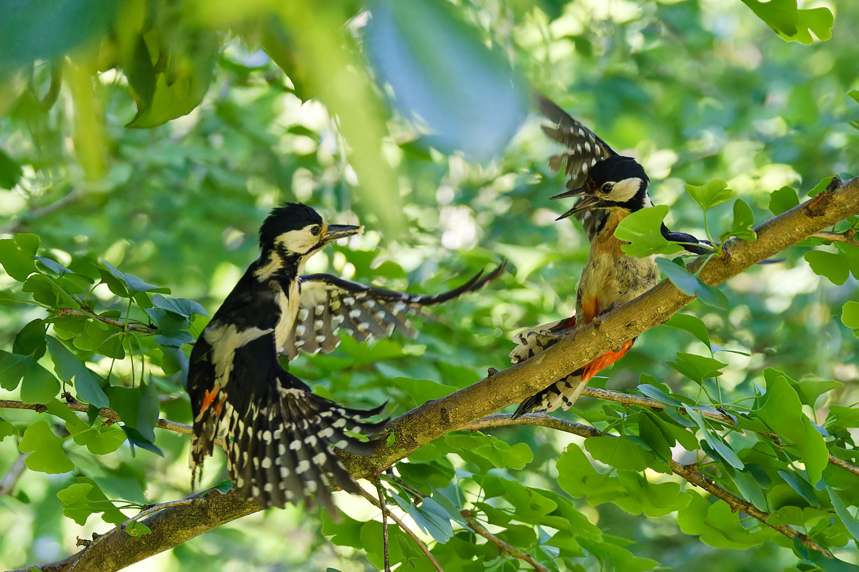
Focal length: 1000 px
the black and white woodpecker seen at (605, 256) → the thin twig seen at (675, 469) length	16cm
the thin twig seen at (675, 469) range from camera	66cm
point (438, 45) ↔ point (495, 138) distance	4cm
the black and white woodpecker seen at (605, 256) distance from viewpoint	73cm
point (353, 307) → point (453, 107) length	57cm
